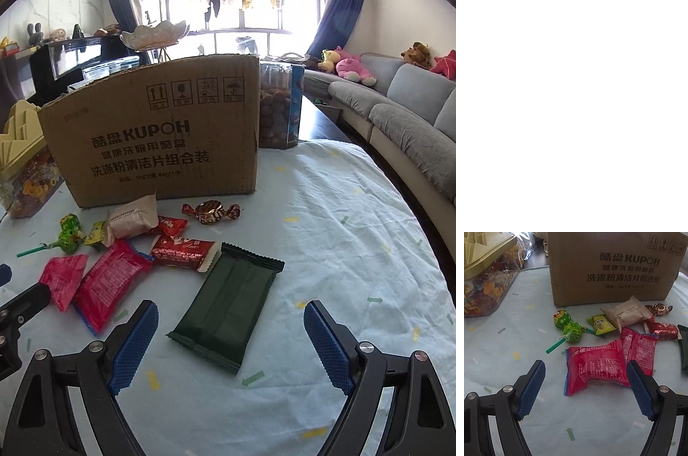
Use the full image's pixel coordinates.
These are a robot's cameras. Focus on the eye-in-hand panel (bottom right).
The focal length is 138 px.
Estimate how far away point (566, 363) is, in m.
0.16
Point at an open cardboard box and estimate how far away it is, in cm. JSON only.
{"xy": [614, 259], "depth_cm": 17.2}
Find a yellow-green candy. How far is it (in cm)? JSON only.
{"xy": [601, 326], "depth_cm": 18.2}
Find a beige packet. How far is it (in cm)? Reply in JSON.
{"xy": [626, 312], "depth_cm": 18.4}
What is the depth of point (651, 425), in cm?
10.8
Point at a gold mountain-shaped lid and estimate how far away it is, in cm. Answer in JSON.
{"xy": [477, 268], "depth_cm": 14.6}
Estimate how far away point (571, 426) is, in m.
0.11
